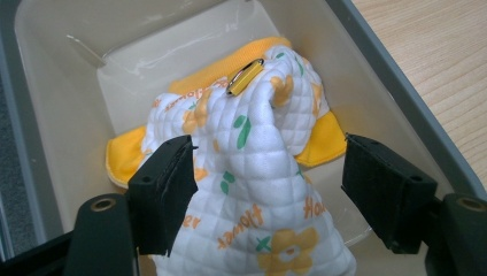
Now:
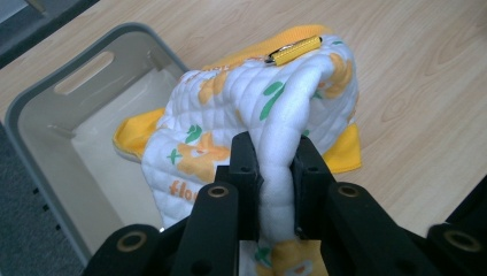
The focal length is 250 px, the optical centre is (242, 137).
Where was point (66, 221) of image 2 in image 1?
[48, 206]
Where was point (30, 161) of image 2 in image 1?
[17, 80]
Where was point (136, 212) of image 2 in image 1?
hidden
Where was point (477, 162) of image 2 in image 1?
out of view
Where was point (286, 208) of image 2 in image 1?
moved
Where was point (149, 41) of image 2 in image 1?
out of view
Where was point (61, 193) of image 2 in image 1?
[56, 150]
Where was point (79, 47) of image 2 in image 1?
out of view
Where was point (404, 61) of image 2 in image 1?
out of view
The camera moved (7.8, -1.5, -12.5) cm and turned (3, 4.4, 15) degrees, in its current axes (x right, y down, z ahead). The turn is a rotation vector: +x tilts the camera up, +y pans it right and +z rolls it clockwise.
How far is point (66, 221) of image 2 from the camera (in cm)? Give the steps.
Same point in image 1: (48, 206)
Lens distortion: small
With the camera's turn undone = (48, 206) rotated by (-3, -4.4, -15) degrees = (40, 280)
Parallax in y = 280 − 221 = 59 px
Pixels from centre = 280 − 137 = 143 px
Depth = (focal length × move down − pixels from centre × move ahead) / parallax = (250 × (-1.5) − 143 × (-12.5)) / 59 = (-375 − (-1787.5)) / 59 = 1412.5 / 59 = 23.9 cm
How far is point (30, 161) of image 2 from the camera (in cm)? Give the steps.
Same point in image 1: (17, 80)
Lens distortion: small
With the camera's turn undone = (17, 80) rotated by (-3, -4.4, -15) degrees = (-25, 156)
Parallax in x = -25 − 30 = -55 px
Pixels from centre = -25 − 242 = -267 px
Depth = (focal length × move right − pixels from centre × move ahead) / parallax = (250 × 7.8 − (-267) × (-12.5)) / (-55) = (1950 − 3337.5) / (-55) = -1387.5 / (-55) = 25.2 cm
